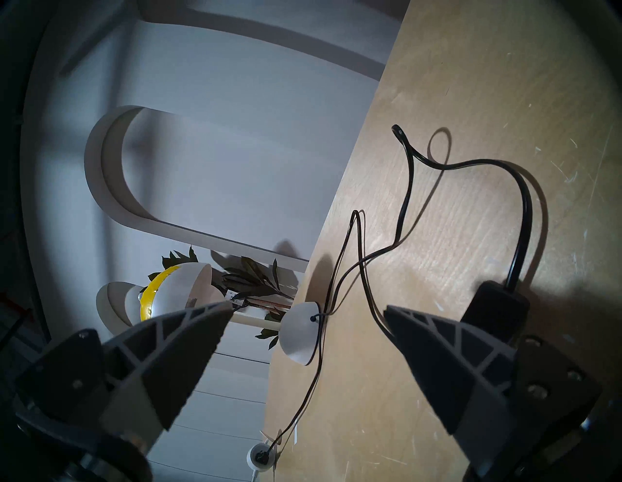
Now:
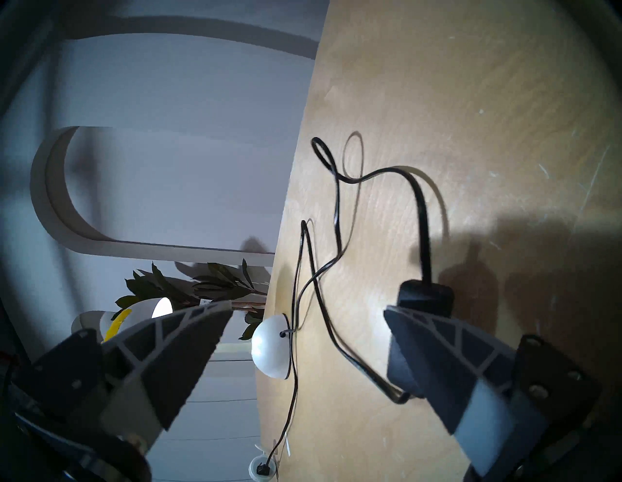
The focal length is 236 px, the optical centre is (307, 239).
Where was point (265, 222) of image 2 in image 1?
[302, 227]
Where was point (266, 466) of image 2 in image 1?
[267, 454]
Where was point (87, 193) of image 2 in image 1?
[140, 172]
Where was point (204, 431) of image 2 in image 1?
[202, 422]
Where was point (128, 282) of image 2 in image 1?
[164, 260]
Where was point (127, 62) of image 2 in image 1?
[198, 55]
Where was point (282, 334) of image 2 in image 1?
[312, 319]
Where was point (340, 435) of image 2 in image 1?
[365, 412]
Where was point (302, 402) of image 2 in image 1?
[323, 385]
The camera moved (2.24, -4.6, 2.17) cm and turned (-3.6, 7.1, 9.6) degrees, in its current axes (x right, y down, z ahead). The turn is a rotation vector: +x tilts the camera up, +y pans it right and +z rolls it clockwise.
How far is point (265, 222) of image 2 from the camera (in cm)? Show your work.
Same point in image 1: (302, 227)
Lens distortion: small
Corrected for the turn = (302, 227) rotated by (3.6, -7.1, -9.6) degrees = (269, 215)
Disparity in y = 215 − 222 = -7 px, too small to triangulate
Depth by eye ≈ 171.5 cm
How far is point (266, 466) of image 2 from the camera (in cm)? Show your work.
Same point in image 1: (267, 454)
Lens distortion: too large to triangulate
Depth by eye ≈ 41.3 cm
